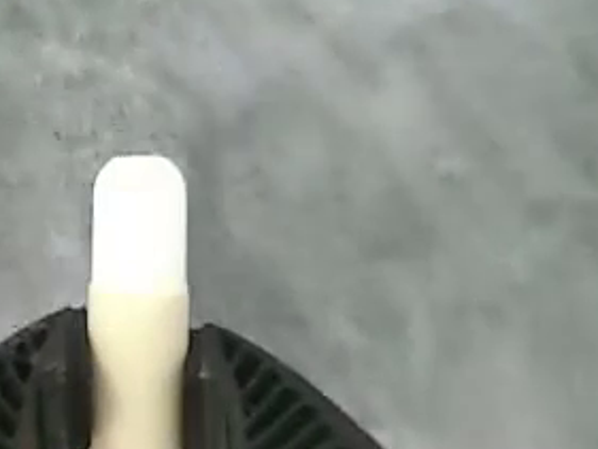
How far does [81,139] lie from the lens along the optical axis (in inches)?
5.18

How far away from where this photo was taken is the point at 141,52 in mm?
130

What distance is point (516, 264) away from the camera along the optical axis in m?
0.14

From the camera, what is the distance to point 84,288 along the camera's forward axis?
13.6 centimetres

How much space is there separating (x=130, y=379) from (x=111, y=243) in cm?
1.7

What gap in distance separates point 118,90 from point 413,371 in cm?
6.0

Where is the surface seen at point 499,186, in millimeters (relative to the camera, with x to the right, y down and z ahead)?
(29, -6, 142)

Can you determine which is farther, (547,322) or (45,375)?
(547,322)

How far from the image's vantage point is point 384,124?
0.14 meters

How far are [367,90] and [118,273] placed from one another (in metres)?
0.04

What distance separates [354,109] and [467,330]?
0.122 feet

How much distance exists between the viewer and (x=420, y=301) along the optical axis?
143 millimetres

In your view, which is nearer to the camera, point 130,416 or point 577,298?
point 130,416

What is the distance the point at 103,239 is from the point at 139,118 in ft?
0.07

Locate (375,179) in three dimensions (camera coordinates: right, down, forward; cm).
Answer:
(1.1, -0.6, 13.9)

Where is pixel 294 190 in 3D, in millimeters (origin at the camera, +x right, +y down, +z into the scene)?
(-1, -5, 138)

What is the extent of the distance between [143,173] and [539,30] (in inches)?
2.39

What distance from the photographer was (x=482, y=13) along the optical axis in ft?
0.45

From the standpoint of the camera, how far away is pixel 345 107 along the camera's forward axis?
0.447 ft

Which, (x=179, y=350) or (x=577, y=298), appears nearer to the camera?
(x=179, y=350)

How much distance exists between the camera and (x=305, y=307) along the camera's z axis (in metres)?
0.14
